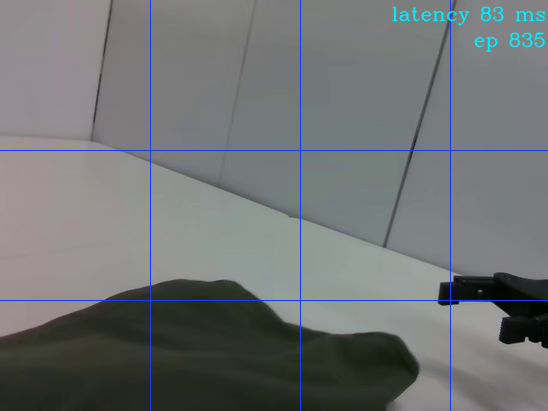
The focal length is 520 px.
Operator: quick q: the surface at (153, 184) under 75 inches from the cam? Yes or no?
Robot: Yes.
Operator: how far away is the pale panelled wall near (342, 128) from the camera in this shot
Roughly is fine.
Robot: 37 inches.
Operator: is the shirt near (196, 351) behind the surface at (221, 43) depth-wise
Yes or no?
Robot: No.
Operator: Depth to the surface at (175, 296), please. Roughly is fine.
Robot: 20 inches.
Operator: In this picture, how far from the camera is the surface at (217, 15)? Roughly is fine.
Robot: 42 inches.
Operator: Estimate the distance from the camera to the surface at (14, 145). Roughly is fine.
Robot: 40 inches.
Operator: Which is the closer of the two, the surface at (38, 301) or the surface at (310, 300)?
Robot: The surface at (38, 301).
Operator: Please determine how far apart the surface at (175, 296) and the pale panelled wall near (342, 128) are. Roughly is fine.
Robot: 21 inches.
